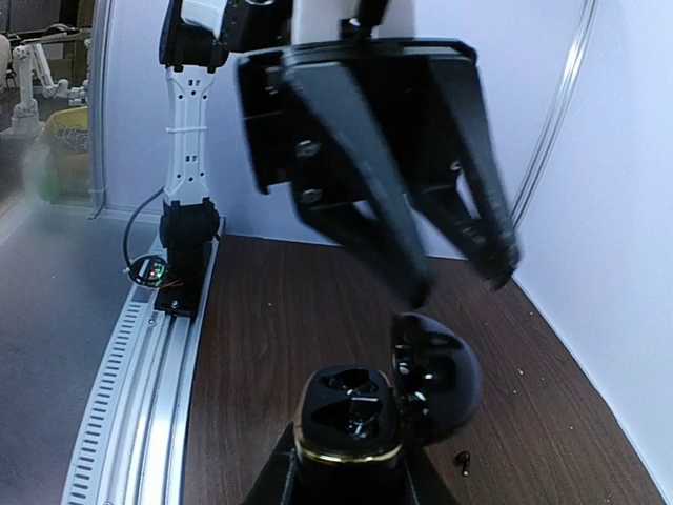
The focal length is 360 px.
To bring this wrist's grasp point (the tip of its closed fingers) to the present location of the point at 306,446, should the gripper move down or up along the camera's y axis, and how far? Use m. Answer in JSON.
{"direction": "up", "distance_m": 0.018}

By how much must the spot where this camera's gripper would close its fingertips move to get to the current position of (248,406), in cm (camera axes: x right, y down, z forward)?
(-11.5, 13.6, 30.5)

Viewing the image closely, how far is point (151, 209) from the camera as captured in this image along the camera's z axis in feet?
2.288

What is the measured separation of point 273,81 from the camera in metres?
0.114

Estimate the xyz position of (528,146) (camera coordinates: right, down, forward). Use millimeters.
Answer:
(464, -257, 779)

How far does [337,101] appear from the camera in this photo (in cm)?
9.7

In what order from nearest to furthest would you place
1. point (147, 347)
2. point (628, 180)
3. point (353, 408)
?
1. point (353, 408)
2. point (147, 347)
3. point (628, 180)

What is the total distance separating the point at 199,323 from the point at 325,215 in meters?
0.430

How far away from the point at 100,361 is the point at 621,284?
0.882 meters

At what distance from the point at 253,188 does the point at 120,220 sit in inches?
11.80

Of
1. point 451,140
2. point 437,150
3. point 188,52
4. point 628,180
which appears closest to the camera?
point 451,140

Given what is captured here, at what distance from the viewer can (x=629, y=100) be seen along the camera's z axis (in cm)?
52.6

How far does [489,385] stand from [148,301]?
1.813ft

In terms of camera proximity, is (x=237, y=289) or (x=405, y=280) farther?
(x=237, y=289)

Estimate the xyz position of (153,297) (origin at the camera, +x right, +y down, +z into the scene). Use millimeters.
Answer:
(-294, 73, 501)

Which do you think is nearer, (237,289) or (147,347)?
(147,347)

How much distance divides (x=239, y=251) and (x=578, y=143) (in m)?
0.784

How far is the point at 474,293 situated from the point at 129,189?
784mm

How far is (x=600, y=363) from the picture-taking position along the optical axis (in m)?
0.560

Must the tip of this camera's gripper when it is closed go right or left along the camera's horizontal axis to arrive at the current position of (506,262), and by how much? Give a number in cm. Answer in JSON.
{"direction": "right", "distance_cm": 4.2}

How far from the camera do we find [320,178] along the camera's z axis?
0.415 feet

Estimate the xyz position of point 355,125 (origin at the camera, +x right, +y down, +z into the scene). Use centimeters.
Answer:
(0.4, -3.5, 9.5)

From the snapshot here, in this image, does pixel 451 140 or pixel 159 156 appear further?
pixel 159 156

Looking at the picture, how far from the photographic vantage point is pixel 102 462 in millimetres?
273

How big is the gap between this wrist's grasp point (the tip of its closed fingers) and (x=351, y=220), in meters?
0.072

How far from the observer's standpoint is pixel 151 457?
30.0cm

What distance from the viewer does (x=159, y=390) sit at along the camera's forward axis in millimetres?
374
